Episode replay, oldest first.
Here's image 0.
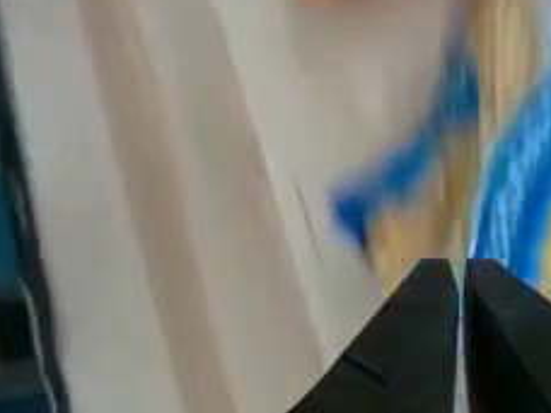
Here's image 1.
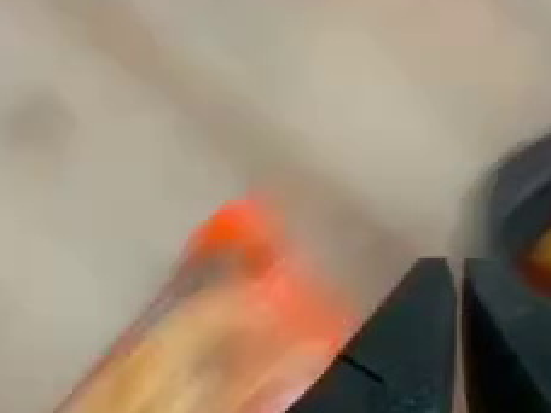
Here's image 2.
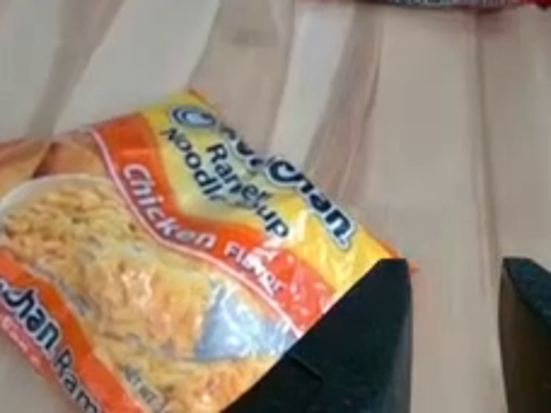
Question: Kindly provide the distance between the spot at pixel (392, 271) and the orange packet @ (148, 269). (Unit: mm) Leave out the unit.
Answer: 157

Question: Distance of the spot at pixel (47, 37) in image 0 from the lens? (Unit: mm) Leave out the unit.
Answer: 391

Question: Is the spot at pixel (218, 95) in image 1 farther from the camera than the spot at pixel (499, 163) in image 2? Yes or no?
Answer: No

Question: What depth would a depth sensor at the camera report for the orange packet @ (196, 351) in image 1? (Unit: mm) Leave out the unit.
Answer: 233

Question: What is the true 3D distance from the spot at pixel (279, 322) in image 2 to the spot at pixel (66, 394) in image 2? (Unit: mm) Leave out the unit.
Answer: 68

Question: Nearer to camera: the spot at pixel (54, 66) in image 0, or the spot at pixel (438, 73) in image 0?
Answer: spot at pixel (438, 73) in image 0

